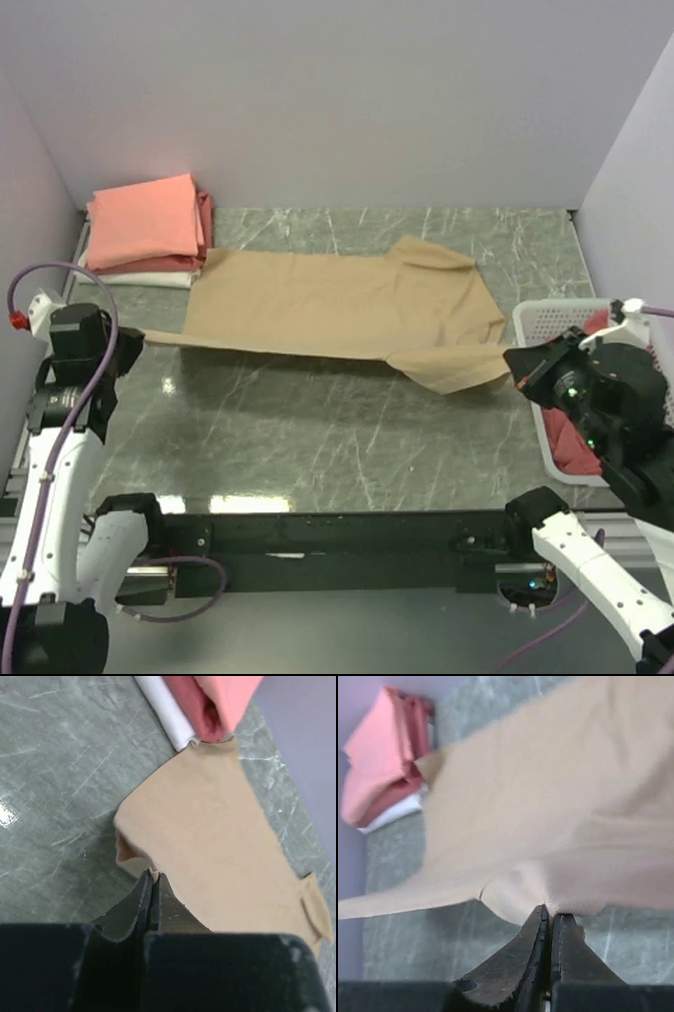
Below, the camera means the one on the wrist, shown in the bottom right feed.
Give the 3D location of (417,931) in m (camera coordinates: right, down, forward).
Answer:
(-0.166, 0.167, 0.752)

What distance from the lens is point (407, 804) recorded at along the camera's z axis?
2.684 feet

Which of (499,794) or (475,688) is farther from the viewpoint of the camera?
(475,688)

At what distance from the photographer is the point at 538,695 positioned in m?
0.64

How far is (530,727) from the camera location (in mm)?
645

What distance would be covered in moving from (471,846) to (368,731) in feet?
1.30

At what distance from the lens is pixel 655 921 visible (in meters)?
0.42

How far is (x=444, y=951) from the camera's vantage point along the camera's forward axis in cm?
68.2

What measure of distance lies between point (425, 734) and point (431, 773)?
90 millimetres

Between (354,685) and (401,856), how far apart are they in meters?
0.36

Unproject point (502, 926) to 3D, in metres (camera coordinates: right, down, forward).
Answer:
(-0.005, 0.129, 0.595)

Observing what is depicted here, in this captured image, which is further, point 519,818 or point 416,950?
point 416,950

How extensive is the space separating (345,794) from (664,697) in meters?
0.72

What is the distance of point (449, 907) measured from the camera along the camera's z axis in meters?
0.70

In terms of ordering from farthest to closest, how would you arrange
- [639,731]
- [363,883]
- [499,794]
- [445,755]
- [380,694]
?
[363,883]
[380,694]
[445,755]
[499,794]
[639,731]

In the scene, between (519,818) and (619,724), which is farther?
(519,818)

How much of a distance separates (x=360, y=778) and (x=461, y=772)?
0.25 m

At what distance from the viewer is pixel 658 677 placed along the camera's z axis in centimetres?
48.3

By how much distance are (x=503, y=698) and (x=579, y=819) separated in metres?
0.32

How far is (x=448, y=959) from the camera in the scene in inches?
26.45

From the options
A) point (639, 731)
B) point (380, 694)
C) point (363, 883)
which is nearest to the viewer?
point (639, 731)

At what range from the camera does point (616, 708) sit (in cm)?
52.2

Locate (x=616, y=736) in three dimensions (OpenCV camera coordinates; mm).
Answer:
(150, -147, 510)
